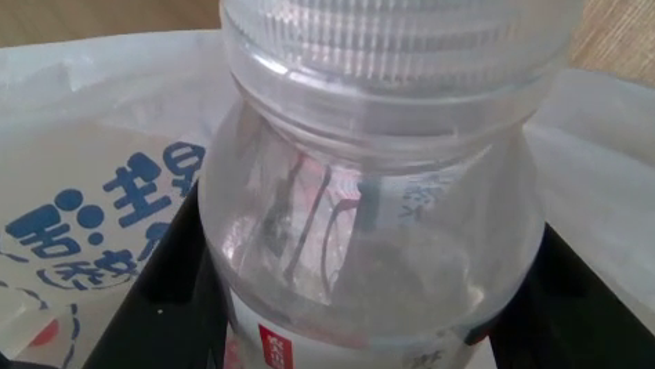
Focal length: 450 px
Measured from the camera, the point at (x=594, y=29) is 0.27 metres away.
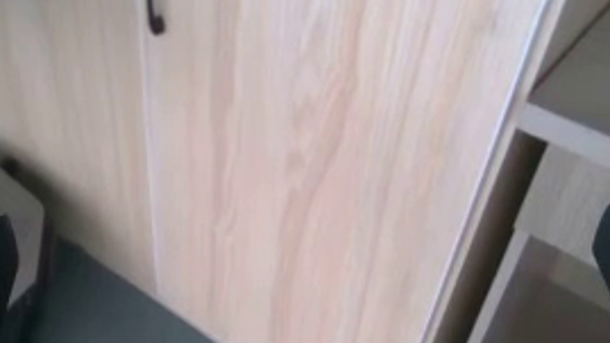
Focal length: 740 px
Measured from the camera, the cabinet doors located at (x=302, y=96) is 0.80 metres away.
